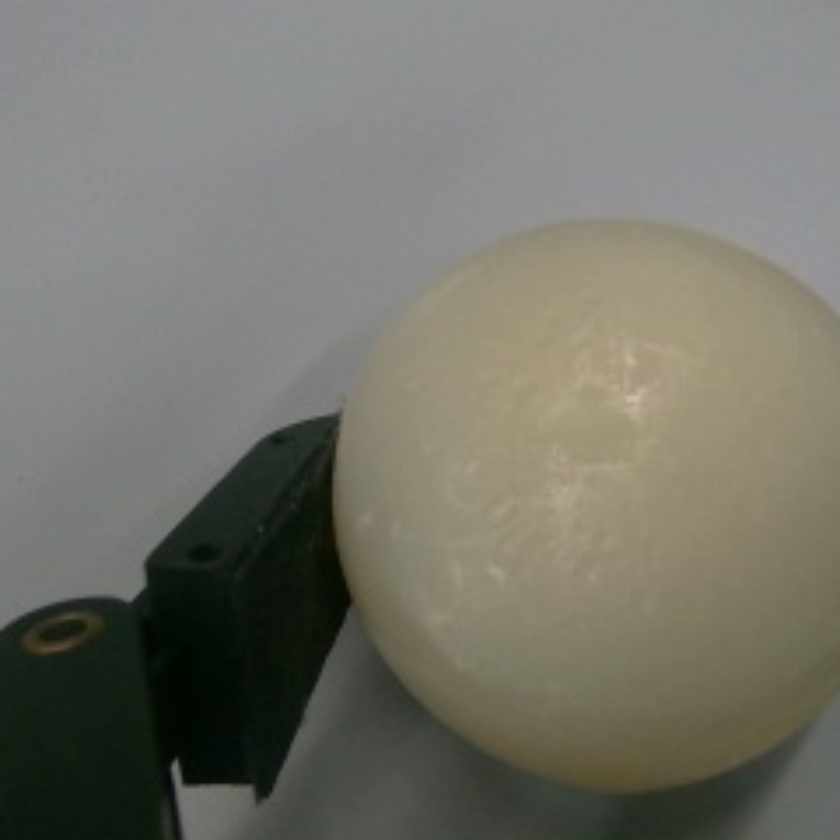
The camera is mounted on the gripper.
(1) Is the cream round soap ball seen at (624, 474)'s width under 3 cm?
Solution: nope
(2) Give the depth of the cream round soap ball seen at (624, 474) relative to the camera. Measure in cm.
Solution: 7
